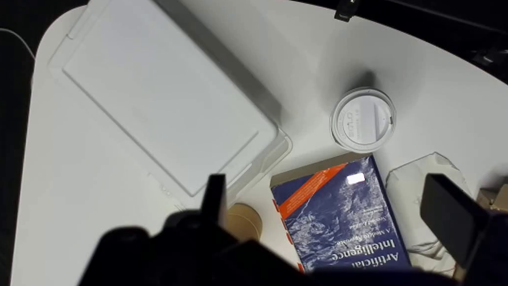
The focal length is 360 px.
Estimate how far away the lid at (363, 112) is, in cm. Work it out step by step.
Real span ≈ 9.1 cm
Edges: (363, 88), (363, 152)
Span in pixels = 152 - 88 = 64 px
Distance = focal length · real span / span in pixels = 360 · 9.1 / 64 = 51.2 cm
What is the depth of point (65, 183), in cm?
75.9
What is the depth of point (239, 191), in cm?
69.4
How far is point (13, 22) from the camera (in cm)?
151.3
